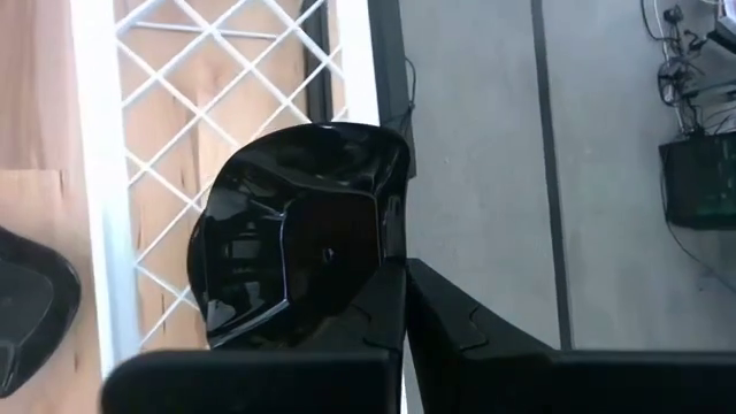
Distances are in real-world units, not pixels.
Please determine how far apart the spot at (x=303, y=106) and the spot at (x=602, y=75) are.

Approximately 2.09 m

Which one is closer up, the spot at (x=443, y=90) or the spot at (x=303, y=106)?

The spot at (x=303, y=106)

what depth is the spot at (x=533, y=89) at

Approximately 1.68 m

